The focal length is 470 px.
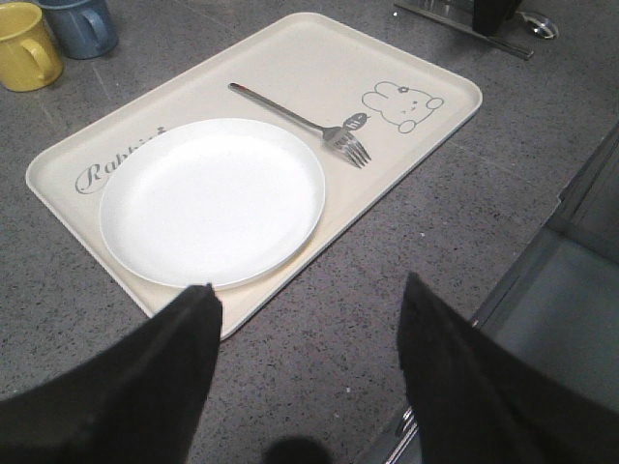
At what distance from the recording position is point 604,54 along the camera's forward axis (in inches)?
20.54

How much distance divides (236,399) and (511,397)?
0.857 ft

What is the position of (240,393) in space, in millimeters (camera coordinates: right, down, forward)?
(-45, 118, 306)

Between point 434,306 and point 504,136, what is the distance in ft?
1.271

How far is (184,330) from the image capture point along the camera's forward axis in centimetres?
9.5

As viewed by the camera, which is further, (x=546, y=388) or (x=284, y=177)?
(x=284, y=177)

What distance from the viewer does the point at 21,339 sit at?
337 mm

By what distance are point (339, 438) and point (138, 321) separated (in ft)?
0.528

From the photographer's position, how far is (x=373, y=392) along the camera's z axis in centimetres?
30.3

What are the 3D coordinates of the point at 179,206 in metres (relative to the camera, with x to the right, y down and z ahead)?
(-0.111, -0.004, 0.401)

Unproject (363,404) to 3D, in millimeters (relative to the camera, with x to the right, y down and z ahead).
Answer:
(33, 121, 299)

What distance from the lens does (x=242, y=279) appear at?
0.344 meters

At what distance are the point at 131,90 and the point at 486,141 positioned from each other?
375mm

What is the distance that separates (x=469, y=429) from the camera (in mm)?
82

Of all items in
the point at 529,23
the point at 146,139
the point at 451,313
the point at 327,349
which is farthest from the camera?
the point at 529,23

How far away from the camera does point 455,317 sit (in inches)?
3.89

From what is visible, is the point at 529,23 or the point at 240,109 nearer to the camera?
the point at 240,109

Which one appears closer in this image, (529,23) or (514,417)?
(514,417)

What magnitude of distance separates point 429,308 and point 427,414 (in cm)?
2.2

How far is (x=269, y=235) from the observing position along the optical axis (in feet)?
1.239

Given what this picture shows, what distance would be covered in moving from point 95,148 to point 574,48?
0.519m

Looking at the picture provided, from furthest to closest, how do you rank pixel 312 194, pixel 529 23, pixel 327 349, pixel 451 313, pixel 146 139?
pixel 529 23
pixel 146 139
pixel 312 194
pixel 327 349
pixel 451 313

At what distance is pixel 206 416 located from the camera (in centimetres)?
29.7
